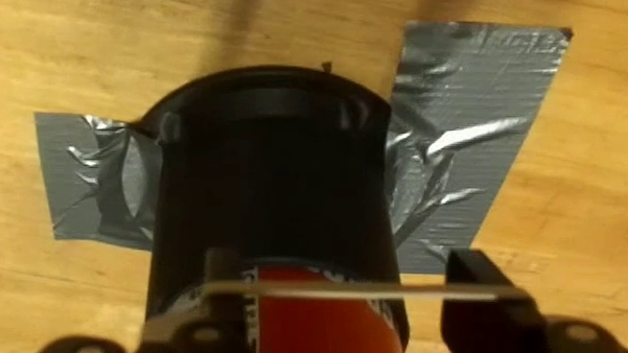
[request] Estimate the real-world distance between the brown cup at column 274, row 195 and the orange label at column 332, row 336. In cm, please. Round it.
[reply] 5 cm.
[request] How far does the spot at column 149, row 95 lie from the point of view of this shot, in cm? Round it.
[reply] 25 cm.
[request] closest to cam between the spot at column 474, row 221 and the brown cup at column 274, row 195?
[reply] The brown cup at column 274, row 195.
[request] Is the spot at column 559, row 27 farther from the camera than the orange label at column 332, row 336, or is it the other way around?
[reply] The spot at column 559, row 27.
